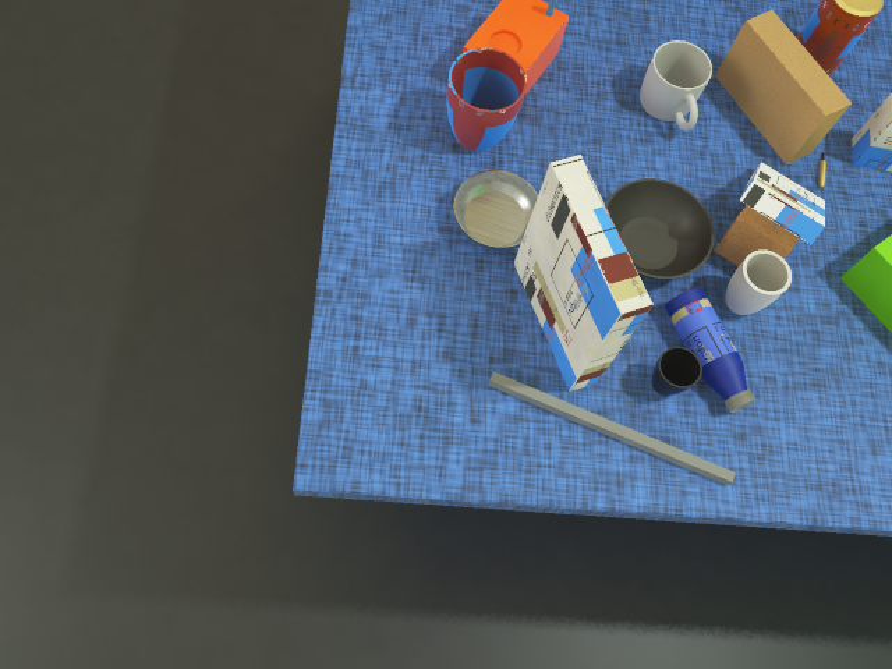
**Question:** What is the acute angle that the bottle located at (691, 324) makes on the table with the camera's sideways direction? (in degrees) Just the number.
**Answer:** 67

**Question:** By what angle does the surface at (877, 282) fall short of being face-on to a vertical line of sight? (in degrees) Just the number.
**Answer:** 90

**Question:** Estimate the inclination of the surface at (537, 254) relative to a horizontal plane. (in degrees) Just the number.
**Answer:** 90

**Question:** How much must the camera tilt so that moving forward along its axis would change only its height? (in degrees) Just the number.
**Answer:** 23

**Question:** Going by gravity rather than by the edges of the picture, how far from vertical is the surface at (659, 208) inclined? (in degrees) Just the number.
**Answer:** 46

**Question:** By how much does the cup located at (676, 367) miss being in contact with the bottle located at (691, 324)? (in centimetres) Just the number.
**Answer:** 1.4

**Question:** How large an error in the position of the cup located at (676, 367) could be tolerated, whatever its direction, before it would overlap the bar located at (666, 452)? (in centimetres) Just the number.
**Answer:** 5.3

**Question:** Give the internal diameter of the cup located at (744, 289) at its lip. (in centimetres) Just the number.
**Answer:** 4.7

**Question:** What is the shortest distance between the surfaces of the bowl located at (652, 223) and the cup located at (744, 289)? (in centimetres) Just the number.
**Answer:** 3.3

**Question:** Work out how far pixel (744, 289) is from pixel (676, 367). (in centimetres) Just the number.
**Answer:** 11.4

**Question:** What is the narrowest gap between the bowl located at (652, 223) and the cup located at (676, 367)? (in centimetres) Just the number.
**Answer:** 8.6

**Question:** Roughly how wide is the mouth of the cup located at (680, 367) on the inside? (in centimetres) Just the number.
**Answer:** 4.3

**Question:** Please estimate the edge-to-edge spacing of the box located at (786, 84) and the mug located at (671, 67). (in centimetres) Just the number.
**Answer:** 4.6

